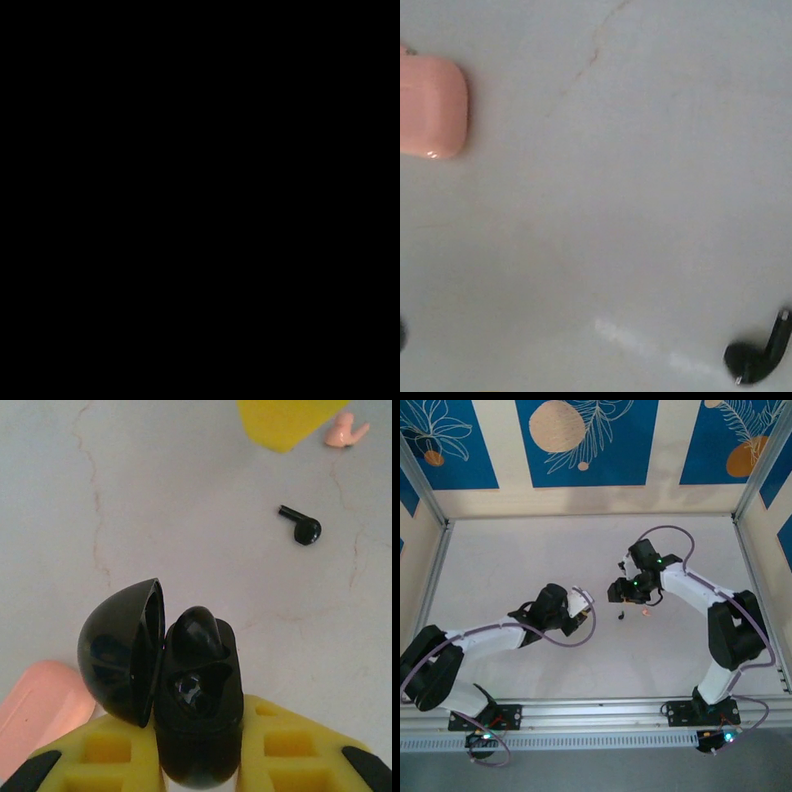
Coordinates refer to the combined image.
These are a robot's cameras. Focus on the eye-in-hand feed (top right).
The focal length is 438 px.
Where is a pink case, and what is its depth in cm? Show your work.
Position in the image: (416, 102)
Edge pixels: (412, 52), (412, 154)
Size in pixels = 154 - 52 = 102 px
Real size ≈ 4.5 cm
Distance from the camera = focal length × real size / size in pixels = 438 × 4.5 / 102 = 19.3 cm
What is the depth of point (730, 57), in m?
0.14
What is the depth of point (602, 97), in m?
0.17
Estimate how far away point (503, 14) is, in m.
0.18
